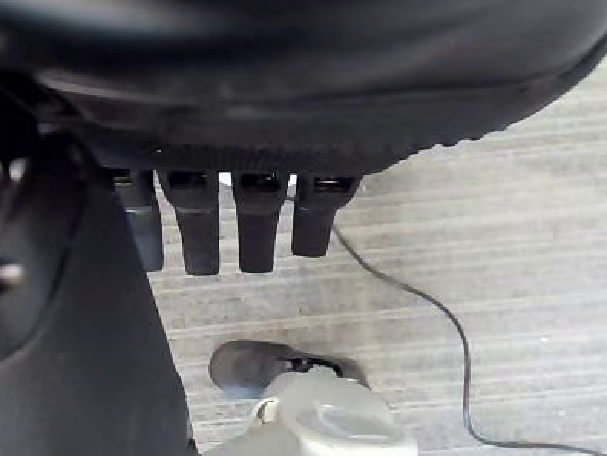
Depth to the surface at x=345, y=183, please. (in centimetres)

About 12.8 centimetres.

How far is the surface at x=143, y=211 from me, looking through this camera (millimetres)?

About 139 millimetres.

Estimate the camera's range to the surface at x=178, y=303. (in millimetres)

About 620 millimetres.

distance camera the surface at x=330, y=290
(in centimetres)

About 63.0 centimetres.

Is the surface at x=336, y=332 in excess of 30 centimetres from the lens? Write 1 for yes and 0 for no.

1

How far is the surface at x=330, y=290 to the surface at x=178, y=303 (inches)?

About 8.2 inches.

